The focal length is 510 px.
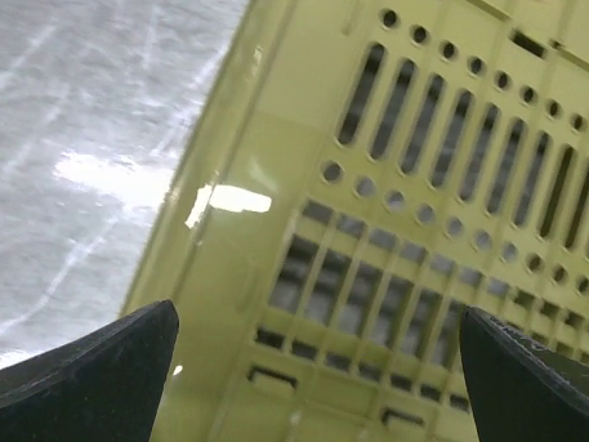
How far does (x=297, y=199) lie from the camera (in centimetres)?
22.0

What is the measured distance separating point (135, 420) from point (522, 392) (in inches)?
3.50

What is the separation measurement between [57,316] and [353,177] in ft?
0.745

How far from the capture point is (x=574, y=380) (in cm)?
8.3

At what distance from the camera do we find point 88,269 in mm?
342

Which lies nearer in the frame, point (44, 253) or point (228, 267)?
point (228, 267)

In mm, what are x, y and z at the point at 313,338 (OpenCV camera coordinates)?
(9, 51, 216)

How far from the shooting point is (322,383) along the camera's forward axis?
8.45 inches

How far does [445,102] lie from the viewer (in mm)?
236

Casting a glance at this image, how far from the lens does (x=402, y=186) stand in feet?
0.749

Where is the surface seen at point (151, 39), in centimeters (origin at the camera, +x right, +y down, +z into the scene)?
(-9.7, -12.4, 36.2)

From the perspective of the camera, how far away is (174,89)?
14.26 inches

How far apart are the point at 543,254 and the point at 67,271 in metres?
0.289

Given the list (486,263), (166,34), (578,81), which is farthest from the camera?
(166,34)

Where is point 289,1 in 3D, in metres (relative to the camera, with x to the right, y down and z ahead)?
(-0.002, -0.095, 0.226)

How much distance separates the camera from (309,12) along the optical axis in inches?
8.97

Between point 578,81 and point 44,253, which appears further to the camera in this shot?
point 44,253

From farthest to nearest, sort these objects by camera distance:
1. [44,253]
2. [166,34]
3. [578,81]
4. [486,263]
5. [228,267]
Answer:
1. [166,34]
2. [44,253]
3. [578,81]
4. [486,263]
5. [228,267]

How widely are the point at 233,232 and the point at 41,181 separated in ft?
0.625

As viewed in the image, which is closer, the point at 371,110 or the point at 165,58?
the point at 371,110

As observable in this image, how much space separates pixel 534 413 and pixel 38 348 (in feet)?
1.068

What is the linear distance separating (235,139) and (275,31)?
5.1 cm

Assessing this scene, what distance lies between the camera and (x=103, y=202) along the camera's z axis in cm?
34.7
